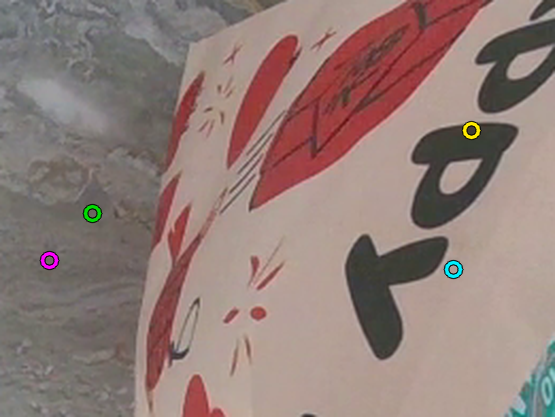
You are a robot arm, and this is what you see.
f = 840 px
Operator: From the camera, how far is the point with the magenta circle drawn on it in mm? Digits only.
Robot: 297
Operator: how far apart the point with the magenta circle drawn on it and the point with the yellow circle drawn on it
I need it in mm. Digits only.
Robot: 237
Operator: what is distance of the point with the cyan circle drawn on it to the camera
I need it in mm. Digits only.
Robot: 73
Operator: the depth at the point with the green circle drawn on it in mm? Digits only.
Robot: 303
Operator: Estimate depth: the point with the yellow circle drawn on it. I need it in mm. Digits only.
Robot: 84
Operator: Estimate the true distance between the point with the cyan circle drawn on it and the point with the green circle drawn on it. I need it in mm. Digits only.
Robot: 244
